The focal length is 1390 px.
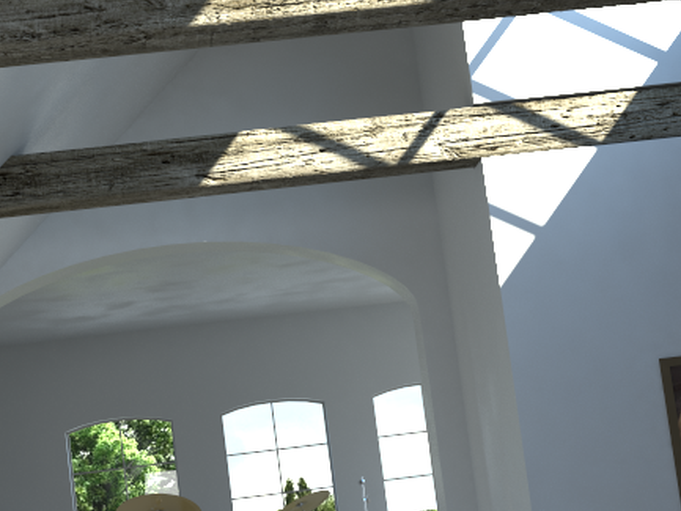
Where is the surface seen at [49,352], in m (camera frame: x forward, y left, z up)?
(12.43, 2.61, -0.87)

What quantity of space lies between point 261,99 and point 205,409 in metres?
5.32

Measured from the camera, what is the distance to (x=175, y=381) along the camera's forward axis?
1248cm

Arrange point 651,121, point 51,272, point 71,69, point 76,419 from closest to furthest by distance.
point 71,69, point 651,121, point 51,272, point 76,419

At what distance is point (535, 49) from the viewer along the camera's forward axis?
652 cm

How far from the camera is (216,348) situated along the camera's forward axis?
41.2 ft

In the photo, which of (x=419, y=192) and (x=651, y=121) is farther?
(x=419, y=192)

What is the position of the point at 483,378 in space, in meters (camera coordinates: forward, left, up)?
(6.85, -0.70, -0.60)

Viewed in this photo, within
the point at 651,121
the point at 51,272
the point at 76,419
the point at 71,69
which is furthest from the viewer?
the point at 76,419

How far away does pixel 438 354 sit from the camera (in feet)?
24.6

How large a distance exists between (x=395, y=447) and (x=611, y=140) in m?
6.60

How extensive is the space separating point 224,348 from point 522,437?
6.68 m

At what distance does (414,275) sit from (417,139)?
1323 mm

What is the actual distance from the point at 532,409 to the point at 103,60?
8.18 feet

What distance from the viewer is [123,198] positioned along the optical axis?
6.30m

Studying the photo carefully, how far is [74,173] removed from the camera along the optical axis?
246 inches

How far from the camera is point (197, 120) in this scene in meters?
7.63

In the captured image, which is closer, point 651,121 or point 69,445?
point 651,121

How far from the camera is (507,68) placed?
649 centimetres

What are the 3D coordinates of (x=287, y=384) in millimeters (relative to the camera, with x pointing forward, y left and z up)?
(12562, 484, -1167)

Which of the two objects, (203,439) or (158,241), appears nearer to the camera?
(158,241)

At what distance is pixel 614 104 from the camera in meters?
6.51

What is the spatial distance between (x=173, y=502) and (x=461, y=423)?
304cm
